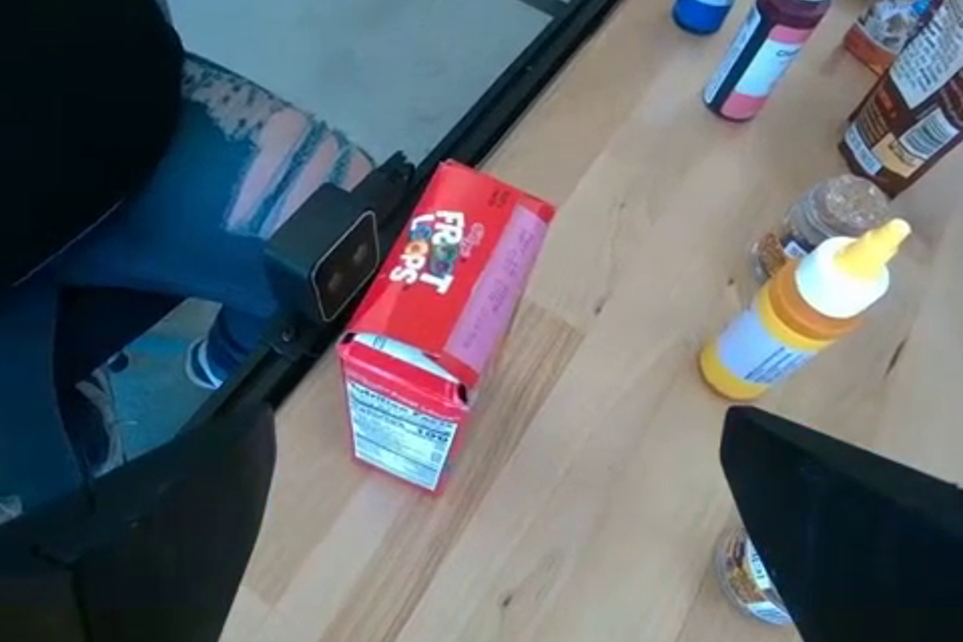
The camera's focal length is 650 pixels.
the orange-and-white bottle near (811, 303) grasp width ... 3.2 cm
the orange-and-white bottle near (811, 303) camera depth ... 23.9 cm
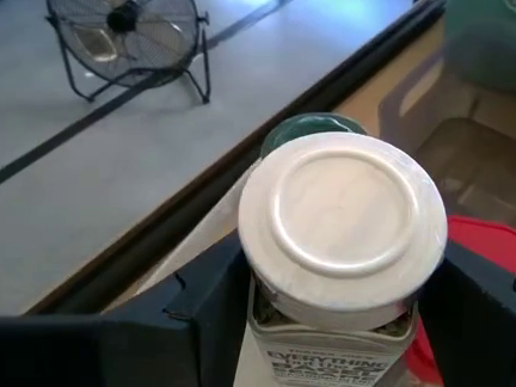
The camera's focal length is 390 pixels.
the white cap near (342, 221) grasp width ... 4.2 cm
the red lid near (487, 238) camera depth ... 15.1 cm
